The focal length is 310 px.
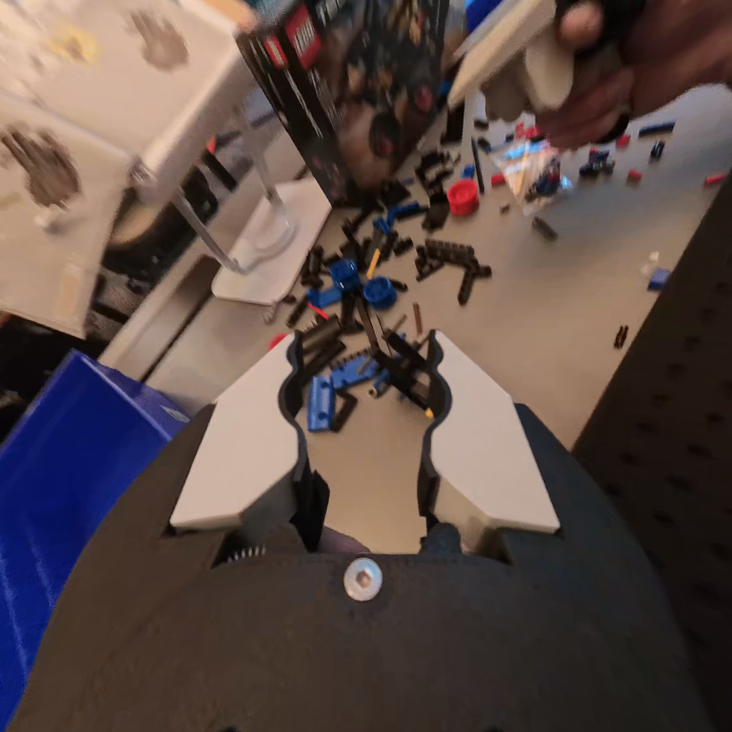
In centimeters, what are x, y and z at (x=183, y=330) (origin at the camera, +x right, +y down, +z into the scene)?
(-29.0, -5.7, 49.0)

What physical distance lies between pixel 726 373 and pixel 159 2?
582mm

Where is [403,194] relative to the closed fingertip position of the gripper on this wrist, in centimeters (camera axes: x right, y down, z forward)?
(4.6, -20.0, 23.3)

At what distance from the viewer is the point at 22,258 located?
0.868ft

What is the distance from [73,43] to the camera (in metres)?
0.285

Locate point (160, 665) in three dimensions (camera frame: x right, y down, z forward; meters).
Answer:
(-0.027, 0.040, 0.041)

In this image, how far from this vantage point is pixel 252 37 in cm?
27.1

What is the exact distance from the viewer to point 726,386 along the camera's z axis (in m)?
0.175

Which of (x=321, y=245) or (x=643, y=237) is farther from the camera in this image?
(x=321, y=245)

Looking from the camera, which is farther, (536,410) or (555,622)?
(536,410)

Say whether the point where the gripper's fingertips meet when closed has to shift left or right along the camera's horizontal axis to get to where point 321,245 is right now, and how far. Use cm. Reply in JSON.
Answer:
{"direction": "left", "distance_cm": 6.0}

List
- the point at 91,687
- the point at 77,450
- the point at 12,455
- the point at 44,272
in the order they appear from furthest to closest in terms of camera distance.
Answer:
the point at 77,450
the point at 12,455
the point at 44,272
the point at 91,687

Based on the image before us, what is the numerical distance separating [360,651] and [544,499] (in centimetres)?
4.6

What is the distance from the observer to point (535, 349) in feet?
0.808

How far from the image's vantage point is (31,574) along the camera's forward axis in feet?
0.995

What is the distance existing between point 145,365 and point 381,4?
0.539 meters

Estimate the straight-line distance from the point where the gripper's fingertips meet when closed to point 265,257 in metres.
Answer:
0.367

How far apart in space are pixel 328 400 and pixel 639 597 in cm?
26.3

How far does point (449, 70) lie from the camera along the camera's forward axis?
0.194 metres

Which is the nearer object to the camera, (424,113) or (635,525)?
(635,525)

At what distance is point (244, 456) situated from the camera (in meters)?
0.074

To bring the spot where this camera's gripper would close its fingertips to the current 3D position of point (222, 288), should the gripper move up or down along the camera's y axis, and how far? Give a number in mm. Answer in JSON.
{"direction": "up", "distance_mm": 103}

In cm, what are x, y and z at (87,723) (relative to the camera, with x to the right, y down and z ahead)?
(-3.3, 4.3, 3.6)

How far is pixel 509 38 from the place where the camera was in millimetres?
167

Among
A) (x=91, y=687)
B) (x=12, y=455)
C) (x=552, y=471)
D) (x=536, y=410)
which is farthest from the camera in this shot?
(x=12, y=455)

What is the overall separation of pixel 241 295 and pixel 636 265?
0.441 metres

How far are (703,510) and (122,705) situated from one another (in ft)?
0.790
